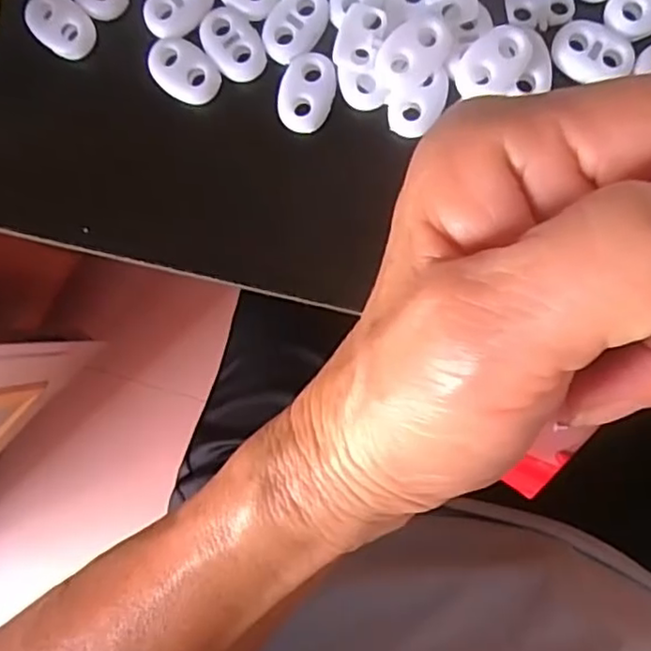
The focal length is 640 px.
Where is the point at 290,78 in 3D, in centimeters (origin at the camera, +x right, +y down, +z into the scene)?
(-1.0, -7.1, 18.5)

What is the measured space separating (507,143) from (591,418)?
0.215 feet

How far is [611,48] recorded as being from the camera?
0.581 ft

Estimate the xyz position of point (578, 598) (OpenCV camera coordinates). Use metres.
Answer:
(0.097, 0.105, 0.245)

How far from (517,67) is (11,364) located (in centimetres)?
67.4

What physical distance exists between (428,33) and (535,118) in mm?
77

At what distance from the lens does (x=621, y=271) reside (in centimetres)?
9.1

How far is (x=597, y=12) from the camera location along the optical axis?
181mm

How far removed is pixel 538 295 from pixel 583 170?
0.098ft

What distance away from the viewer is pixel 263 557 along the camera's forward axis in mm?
156

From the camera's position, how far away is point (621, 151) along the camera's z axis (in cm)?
10.9

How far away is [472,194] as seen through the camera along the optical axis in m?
0.115

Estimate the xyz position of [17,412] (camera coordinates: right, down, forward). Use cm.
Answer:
(-38.5, 10.8, 80.1)

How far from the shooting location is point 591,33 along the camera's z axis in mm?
177

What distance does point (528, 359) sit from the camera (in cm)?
9.8

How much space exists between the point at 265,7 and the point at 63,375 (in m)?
0.729

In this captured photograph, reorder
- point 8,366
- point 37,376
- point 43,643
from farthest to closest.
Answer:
point 37,376, point 8,366, point 43,643

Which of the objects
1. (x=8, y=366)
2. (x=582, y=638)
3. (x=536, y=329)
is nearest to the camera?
(x=536, y=329)

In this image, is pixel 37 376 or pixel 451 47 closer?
pixel 451 47

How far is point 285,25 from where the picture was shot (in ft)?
0.609

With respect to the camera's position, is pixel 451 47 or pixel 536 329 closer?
pixel 536 329

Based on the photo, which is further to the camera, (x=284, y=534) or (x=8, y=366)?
(x=8, y=366)

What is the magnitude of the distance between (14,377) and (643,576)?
0.669 m
